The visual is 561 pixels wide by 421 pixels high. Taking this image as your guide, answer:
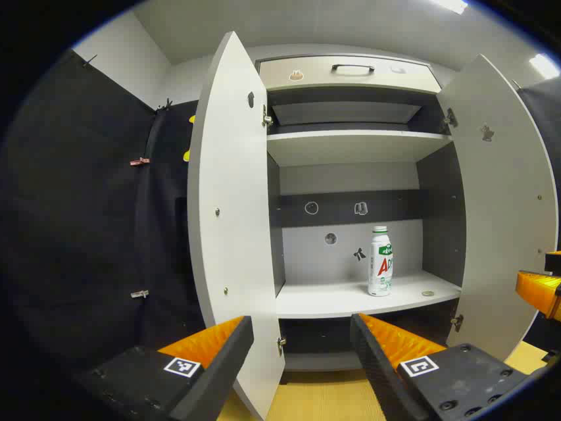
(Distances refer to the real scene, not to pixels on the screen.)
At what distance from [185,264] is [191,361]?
3.095 ft

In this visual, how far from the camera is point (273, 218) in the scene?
22.26 inches

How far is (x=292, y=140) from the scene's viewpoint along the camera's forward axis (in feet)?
1.577

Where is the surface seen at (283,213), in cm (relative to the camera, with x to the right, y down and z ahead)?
(1.1, 1.1, 70.3)

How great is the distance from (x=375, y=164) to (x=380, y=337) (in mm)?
692

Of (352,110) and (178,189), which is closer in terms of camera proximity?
(352,110)

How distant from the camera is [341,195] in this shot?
67.9cm

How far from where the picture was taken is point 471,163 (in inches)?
12.36

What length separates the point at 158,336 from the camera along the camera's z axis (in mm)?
785

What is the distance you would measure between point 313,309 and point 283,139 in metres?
0.455

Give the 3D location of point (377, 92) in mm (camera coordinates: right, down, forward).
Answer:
(251, -369, 441)

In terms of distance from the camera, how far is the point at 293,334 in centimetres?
58.7

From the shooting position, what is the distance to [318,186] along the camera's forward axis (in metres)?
0.694

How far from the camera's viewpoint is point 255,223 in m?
0.357

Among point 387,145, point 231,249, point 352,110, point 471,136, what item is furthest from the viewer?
point 352,110

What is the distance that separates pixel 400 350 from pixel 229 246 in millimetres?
221

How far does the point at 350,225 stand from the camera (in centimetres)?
66.9

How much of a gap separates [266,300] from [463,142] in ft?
1.948

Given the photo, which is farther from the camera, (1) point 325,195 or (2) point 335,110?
(1) point 325,195

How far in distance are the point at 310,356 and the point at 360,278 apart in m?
0.338

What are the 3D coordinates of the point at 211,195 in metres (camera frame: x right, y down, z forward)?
(-0.075, -0.019, 0.220)

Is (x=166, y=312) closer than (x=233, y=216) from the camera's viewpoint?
No

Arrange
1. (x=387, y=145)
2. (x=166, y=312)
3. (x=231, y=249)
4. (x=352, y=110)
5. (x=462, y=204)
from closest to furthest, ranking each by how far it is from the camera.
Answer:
(x=231, y=249)
(x=462, y=204)
(x=387, y=145)
(x=352, y=110)
(x=166, y=312)
